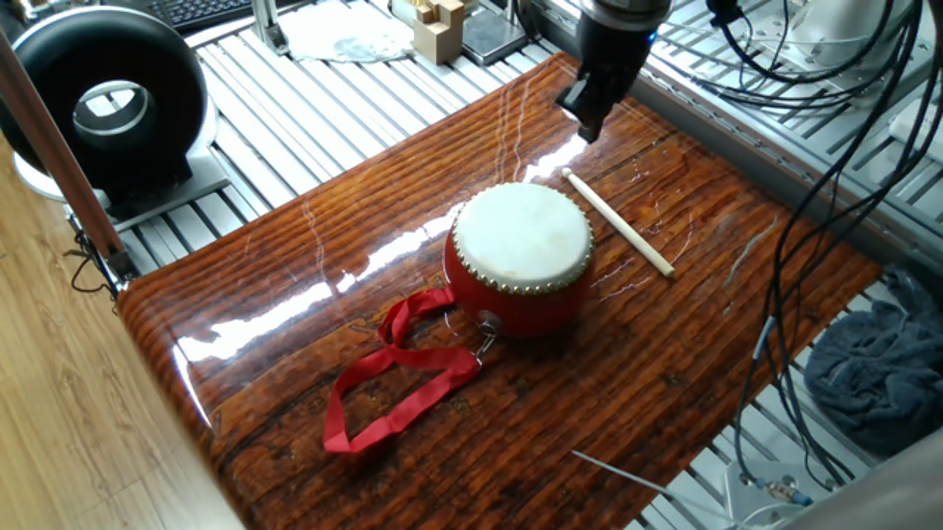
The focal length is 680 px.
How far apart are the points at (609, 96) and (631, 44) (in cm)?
8.0
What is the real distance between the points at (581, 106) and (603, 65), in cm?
4.5
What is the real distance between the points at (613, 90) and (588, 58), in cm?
7.0
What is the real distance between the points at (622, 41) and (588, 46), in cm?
3.5
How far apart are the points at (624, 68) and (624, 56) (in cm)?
5.1
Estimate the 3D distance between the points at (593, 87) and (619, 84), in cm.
4.1
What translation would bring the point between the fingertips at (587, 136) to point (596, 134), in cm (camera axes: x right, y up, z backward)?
0.8, -0.1, 1.4
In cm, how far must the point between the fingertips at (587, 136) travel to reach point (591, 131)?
1.8
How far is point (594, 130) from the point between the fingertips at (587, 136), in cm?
2.4
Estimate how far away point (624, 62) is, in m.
0.649
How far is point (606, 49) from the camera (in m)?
0.641
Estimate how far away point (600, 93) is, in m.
0.702
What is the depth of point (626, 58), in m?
0.645
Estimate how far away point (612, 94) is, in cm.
72.1
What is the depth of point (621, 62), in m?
0.649
